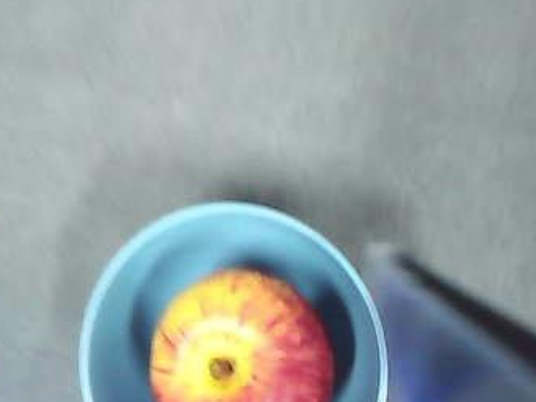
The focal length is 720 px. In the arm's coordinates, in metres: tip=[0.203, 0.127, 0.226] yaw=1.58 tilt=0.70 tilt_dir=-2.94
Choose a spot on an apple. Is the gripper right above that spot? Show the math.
Apple: at (242, 353)
Going straight down, the gripper lands at: (227, 318)
Offset right in the picture ≈ 0.005 m
Offset up in the picture ≈ -0.012 m
Picture right, in the arm's axes = (cos(yaw), sin(yaw)) = (cos(1.58), sin(1.58)) = (-0.009, 1.000)
Picture up, in the arm's axes = (-sin(yaw), cos(yaw)) = (-1.000, -0.009)
Move = offset right · picture right + offset up · picture up = 0.005 · (-0.009, 1.000) + (-0.012) · (-1.000, -0.009) = (0.012, 0.005) m
New position = tip + move = (0.203, 0.127) + (0.012, 0.005) = (0.215, 0.132) m
Length of the move = √(0.012² + 0.005²) = 0.013 m
Lined up (within 0.02 m)? 0.013 < 0.02, so yes
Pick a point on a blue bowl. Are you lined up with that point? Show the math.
Blue bowl: at (199, 241)
Going straight down, the gripper lands at: (227, 318)
Offset right in the picture ≈ -0.015 m
Offset up in the picture ≈ 0.036 m
Picture right, in the arm's axes = (cos(yaw), sin(yaw)) = (cos(1.58), sin(1.58)) = (-0.009, 1.000)
Picture up, in the arm's axes = (-sin(yaw), cos(yaw)) = (-1.000, -0.009)
Move = offset right · picture right + offset up · picture up = -0.015 · (-0.009, 1.000) + 0.036 · (-1.000, -0.009) = (-0.036, -0.015) m
New position = tip + move = (0.203, 0.127) + (-0.036, -0.015) = (0.167, 0.112) m
Length of the move = √((-0.036)² + (-0.015)²) = 0.039 m
Lined up (within 0.02 m)? 0.039 ≥ 0.02, so no
